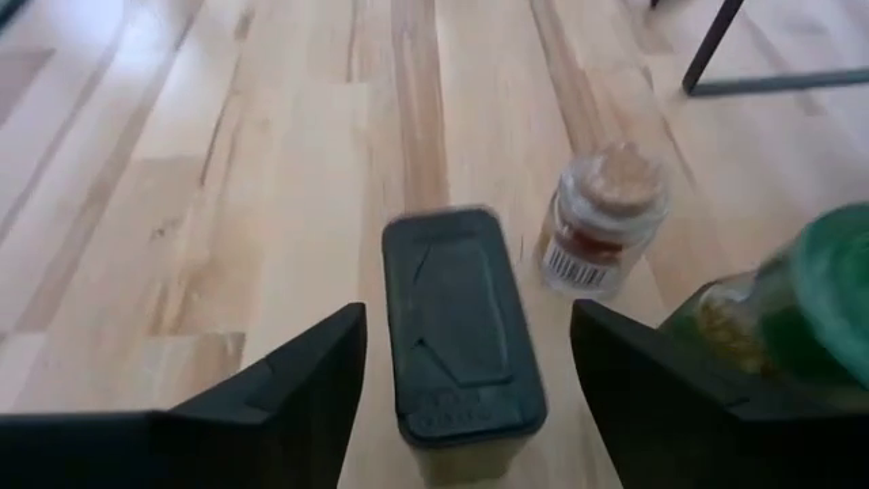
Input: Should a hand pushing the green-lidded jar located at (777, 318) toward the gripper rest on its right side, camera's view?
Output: yes
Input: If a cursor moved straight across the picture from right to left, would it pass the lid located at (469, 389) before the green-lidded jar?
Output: no
